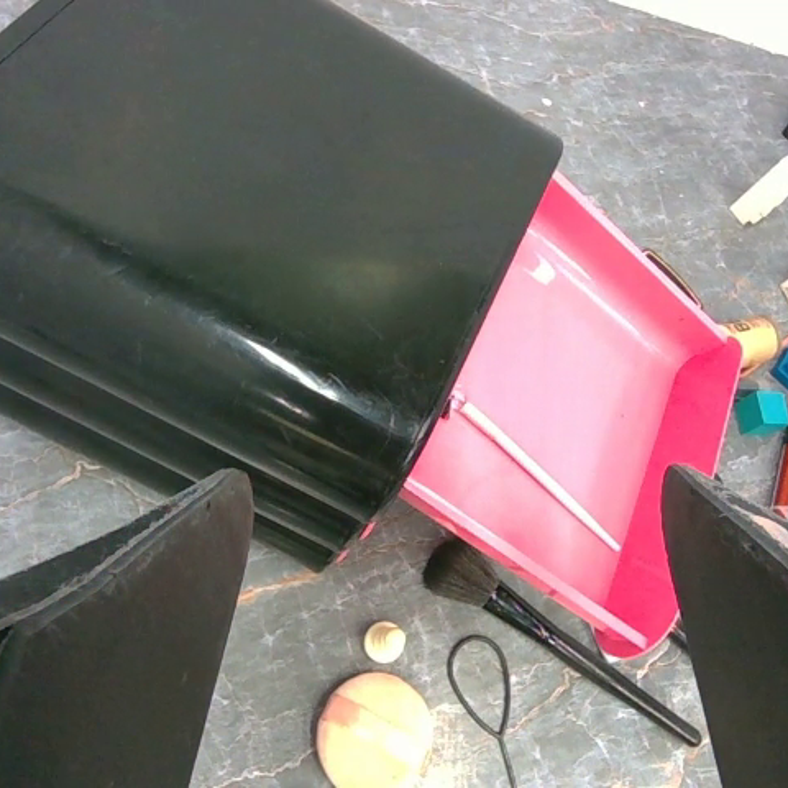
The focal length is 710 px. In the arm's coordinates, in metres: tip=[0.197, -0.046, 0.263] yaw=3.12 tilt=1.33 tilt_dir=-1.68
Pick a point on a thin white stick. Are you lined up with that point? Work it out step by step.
Thin white stick: at (473, 414)
Where the gripper would land if it went straight down: (300, 625)
Offset right in the image ≈ 0.050 m
Offset up in the image ≈ 0.073 m
Image right, in the arm's axes = (cos(yaw), sin(yaw)) = (cos(3.12), sin(3.12)) = (-1.000, 0.022)
Image up, in the arm's axes = (-sin(yaw), cos(yaw)) = (-0.022, -1.000)
Move = offset right × image right + offset up × image up = 0.050 × (-1.000, 0.022) + 0.073 × (-0.022, -1.000) = (-0.052, -0.072) m
Target = tip + move = (0.197, -0.046) + (-0.052, -0.072) = (0.145, -0.118) m
Length of the move = √((-0.052)² + (-0.072)²) = 0.089 m
Lined up (within 0.02 m)? 0.089 ≥ 0.02, so no
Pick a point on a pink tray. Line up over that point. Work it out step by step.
Pink tray: at (603, 365)
Where the gripper would land if it went straight down: (300, 625)
Offset right in the image ≈ 0.127 m
Offset up in the image ≈ 0.118 m
Image right, in the arm's axes = (cos(yaw), sin(yaw)) = (cos(3.12), sin(3.12)) = (-1.000, 0.022)
Image up, in the arm's axes = (-sin(yaw), cos(yaw)) = (-0.022, -1.000)
Move = offset right × image right + offset up × image up = 0.127 × (-1.000, 0.022) + 0.118 × (-0.022, -1.000) = (-0.130, -0.115) m
Target = tip + move = (0.197, -0.046) + (-0.130, -0.115) = (0.067, -0.161) m
Length of the move = √((-0.130)² + (-0.115)²) = 0.174 m
Already lined up (within 0.02 m)? 0.174 ≥ 0.02, so no
